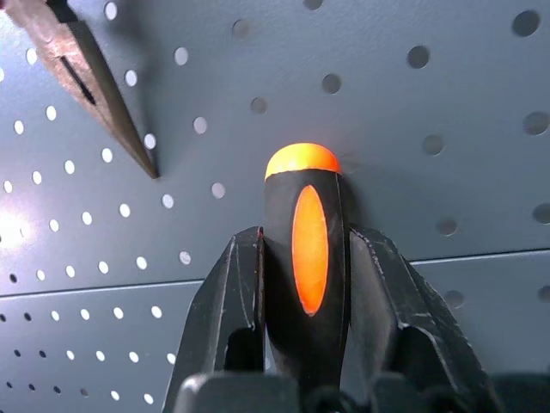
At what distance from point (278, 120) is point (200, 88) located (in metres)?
0.032

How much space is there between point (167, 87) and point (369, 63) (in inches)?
2.85

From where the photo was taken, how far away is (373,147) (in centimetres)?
10.4

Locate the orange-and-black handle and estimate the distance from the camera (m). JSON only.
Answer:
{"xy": [306, 257], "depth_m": 0.089}

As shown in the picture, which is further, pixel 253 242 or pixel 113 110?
pixel 113 110

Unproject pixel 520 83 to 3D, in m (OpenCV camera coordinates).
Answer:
(0.065, -0.033, 0.088)

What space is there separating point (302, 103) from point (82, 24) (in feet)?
0.251

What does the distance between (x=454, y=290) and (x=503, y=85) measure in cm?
6.2

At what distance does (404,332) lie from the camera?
0.211 ft

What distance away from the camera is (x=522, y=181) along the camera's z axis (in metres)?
0.093

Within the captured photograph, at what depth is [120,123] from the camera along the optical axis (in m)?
0.120

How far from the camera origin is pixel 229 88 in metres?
0.117

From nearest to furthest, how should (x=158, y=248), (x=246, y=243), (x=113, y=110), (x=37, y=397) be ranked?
1. (x=246, y=243)
2. (x=113, y=110)
3. (x=158, y=248)
4. (x=37, y=397)

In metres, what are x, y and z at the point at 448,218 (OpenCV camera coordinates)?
(0.053, 0.003, 0.103)

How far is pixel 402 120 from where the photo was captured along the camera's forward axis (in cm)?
10.1

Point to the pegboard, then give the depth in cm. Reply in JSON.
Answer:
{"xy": [429, 129], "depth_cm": 9.9}

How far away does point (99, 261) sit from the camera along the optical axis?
0.517 ft

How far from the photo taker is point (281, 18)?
106 millimetres

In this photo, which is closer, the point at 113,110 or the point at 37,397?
the point at 113,110
